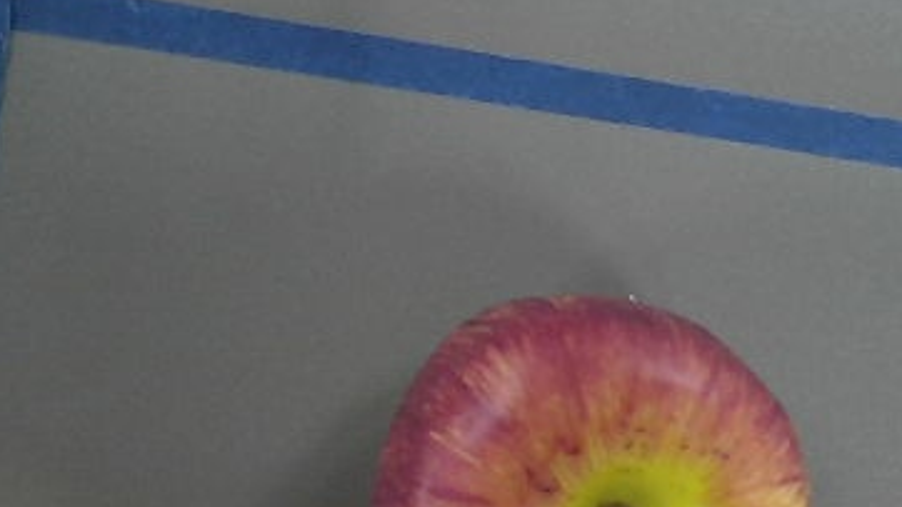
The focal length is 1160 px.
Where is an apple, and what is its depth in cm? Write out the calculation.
Pixel: (590, 503)
Edges: (376, 501), (808, 484)
Size in the image = √((808 - 376)² + (501 - 484)²) = 432 px
Actual size ≈ 6.4 cm
Distance from the camera = focal length · actual size / size in the image = 1160 · 6.4 / 432 = 17.2 cm
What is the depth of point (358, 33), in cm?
22.2
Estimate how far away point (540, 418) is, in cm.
16.4
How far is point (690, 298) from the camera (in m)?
0.228
